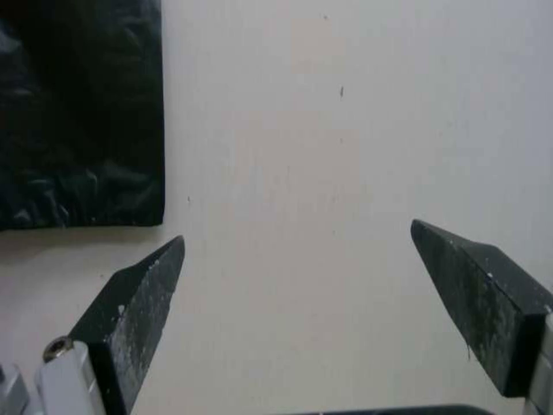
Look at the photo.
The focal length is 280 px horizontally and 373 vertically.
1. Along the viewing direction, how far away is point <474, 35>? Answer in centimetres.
approximately 46.8 centimetres
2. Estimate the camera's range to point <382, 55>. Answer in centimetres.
approximately 45.0 centimetres
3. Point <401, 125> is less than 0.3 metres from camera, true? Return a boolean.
false
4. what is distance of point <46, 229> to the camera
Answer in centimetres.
approximately 38.5 centimetres
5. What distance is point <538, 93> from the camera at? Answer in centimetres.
approximately 50.1 centimetres
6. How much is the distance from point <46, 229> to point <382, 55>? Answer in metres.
approximately 0.534 metres
